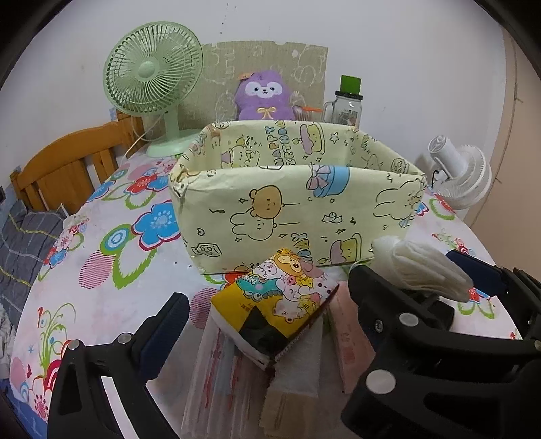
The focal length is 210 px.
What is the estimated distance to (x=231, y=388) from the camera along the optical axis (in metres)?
0.097

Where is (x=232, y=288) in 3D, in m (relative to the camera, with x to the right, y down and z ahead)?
(-0.023, 0.030, 0.115)

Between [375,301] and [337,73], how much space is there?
0.660m

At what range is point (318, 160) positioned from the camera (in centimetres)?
25.9

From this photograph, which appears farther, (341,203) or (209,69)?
(209,69)

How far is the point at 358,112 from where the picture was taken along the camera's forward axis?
1.396 ft

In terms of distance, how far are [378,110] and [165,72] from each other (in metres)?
0.634

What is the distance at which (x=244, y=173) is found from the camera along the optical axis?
11.3 centimetres

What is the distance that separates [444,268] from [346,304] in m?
0.082

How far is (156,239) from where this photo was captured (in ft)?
0.694

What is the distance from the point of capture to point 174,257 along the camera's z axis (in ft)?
0.633

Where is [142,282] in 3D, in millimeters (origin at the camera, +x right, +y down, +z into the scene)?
(-125, 45, 168)

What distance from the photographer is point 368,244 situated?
17.1cm

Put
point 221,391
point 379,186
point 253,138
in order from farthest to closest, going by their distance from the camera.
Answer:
point 253,138, point 379,186, point 221,391

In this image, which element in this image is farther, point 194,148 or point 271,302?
point 194,148

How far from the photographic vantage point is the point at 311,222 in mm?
143

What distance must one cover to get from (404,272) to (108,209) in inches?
14.90

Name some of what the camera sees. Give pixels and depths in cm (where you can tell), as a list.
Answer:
- colourful cartoon tissue pack [281,297]: 11.8 cm
- wooden chair [68,162]
- purple plush [264,96]: 41.5 cm
- green fan [152,71]
- box [298,209]: 13.3 cm
- glass jar [348,105]
